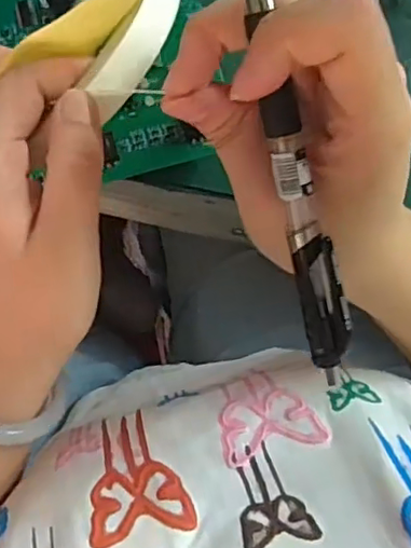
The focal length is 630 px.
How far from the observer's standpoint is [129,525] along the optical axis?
10.07 inches

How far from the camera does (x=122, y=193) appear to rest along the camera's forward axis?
0.49m

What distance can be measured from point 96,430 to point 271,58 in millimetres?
196

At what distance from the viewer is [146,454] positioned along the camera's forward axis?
0.28 metres

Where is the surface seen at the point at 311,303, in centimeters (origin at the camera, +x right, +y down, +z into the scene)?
(3.6, 0.9, 22.4)

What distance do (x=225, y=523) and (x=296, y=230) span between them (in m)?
0.12

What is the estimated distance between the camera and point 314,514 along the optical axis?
25.5 cm

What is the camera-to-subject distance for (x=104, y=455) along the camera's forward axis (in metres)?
0.28

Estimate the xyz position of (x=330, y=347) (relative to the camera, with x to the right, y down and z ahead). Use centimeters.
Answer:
(4.3, 2.4, 22.9)

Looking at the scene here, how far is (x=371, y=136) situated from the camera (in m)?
0.19

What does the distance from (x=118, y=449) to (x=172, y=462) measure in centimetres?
2.5

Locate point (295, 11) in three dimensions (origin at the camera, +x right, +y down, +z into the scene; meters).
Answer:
(0.025, -0.072, 0.168)

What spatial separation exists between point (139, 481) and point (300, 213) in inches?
5.23

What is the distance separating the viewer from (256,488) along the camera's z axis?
0.27 m

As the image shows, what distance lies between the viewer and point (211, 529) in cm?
25.6

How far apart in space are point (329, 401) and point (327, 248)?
3.93 inches

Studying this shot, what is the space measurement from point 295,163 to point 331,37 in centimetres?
4.4

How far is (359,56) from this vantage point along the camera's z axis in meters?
0.17
